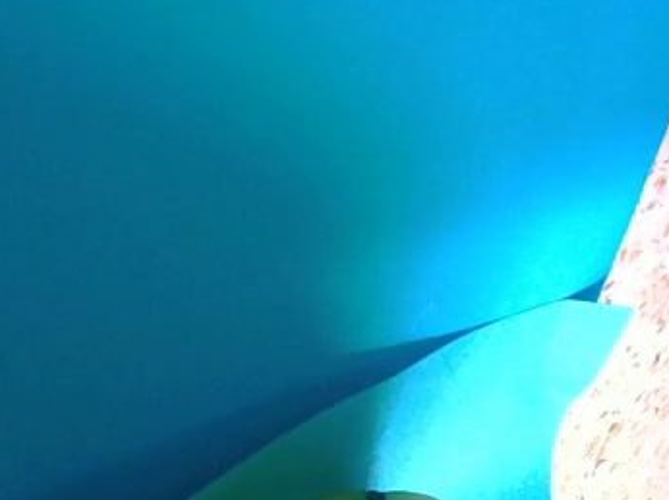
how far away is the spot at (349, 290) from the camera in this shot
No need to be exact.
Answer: Its depth is about 3 inches.
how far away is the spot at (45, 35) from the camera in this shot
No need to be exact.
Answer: Its depth is about 2 inches.
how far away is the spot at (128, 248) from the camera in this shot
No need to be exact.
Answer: Its depth is about 2 inches.
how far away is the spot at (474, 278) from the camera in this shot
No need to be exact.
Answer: Its depth is about 3 inches.
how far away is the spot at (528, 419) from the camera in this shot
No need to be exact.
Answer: Its depth is about 4 inches.
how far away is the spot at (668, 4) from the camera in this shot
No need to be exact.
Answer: Its depth is about 3 inches.
